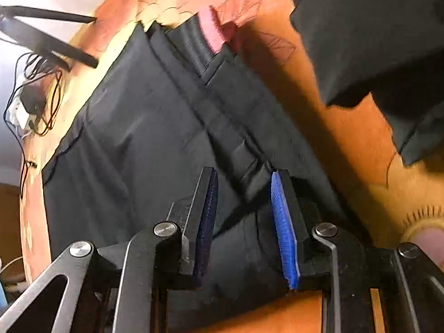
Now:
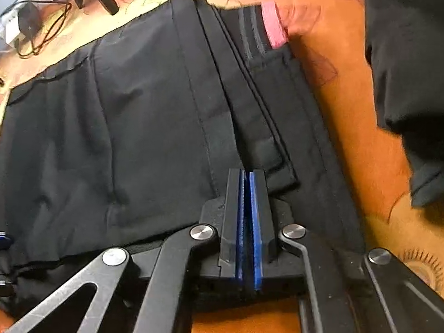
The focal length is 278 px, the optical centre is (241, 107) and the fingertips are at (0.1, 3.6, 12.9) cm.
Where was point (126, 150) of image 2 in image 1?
[138, 191]
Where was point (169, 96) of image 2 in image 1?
[153, 133]
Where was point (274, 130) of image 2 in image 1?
[244, 133]
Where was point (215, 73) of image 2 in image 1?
[181, 97]
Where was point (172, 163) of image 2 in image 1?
[175, 191]
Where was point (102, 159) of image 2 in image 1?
[126, 205]
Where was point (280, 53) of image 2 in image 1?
[223, 56]
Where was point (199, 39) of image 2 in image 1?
[158, 70]
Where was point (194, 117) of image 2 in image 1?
[177, 144]
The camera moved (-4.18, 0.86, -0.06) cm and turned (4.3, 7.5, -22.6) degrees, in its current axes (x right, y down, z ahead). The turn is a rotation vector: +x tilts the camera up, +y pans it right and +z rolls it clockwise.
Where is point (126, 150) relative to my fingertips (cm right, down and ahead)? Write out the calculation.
Match in image 1: (138, 191)
Lens distortion: large, but it mostly cancels out here
Without the rotation = (138, 191) rotated by (-4.3, -7.5, 22.6) degrees = (61, 162)
Disparity in x = 61 − 126 = -65 px
Pixels from centre = 61 − 241 = -180 px
Depth = (focal length × move right − pixels from centre × move ahead) ÷ disparity = (278 × (-4.18) − (-180) × (-0.06)) ÷ (-65) = (-1162.04 − 10.8) ÷ (-65) = -1172.84 ÷ (-65) = 18.0 cm
Right of the camera ≈ -8.0 cm
Down from the camera ≈ 3.0 cm
From the fingertips = (right, down, depth) − fingertips = (-8.0, 3.0, 18.0) − (0.1, 3.6, 12.9) = (-8.1, -0.6, 5.1) cm
Would the fingertips close on that exact spot? no
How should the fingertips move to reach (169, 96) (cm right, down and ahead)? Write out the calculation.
Match in image 1: (153, 133)
Lens distortion: small
Without the rotation = (153, 133) rotated by (-4.3, -7.5, 22.6) degrees = (104, 110)
Disparity in x = 104 − 169 = -65 px
Pixels from centre = 104 − 241 = -137 px
Depth = (focal length × move right − pixels from centre × move ahead) ÷ disparity = (278 × (-4.18) − (-137) × (-0.06)) ÷ (-65) = (-1162.04 − 8.22) ÷ (-65) = -1170.26 ÷ (-65) = 18.0 cm
Right of the camera = (x − centre x) × depth ÷ focal length = (169 − 241) × 18.0 ÷ 278 = -4.7 cm
Down from the camera = (y − centre y) × depth ÷ focal length = (96 − 107) × 18.0 ÷ 278 = -0.7 cm
From the fingertips = (right, down, depth) − fingertips = (-4.7, -0.7, 18.0) − (0.1, 3.6, 12.9) = (-4.8, -4.3, 5.1) cm
Would the fingertips close on that exact spot? no
